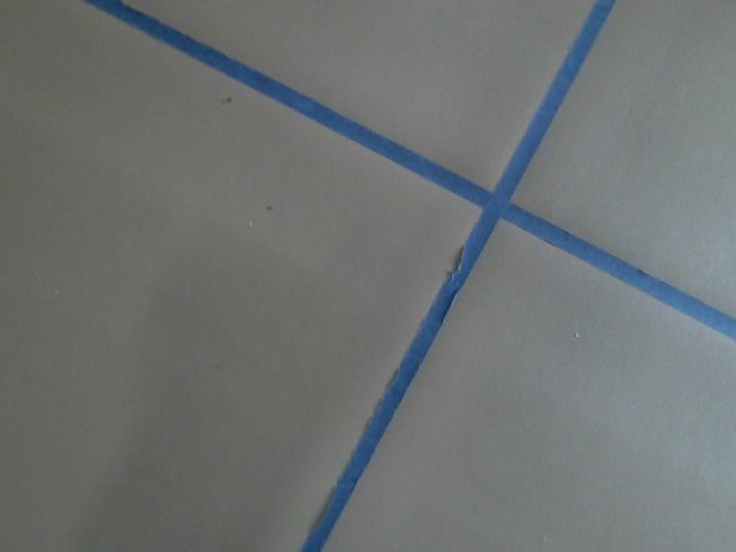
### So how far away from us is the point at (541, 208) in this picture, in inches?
11.5 inches.

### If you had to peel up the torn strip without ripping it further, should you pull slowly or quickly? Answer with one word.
Slowly

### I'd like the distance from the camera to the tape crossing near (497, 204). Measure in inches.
11.6 inches.

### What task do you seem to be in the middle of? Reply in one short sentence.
No clear task is visible; I seem to be just looking down at a marked surface.

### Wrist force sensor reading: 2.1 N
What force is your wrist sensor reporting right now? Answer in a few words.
2.1 N

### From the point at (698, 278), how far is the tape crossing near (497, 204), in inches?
4.7 inches.

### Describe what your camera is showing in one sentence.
Two strips of blue tape cross on a plain grey-brown surface, with a few small specks and some torn edges on one strip.

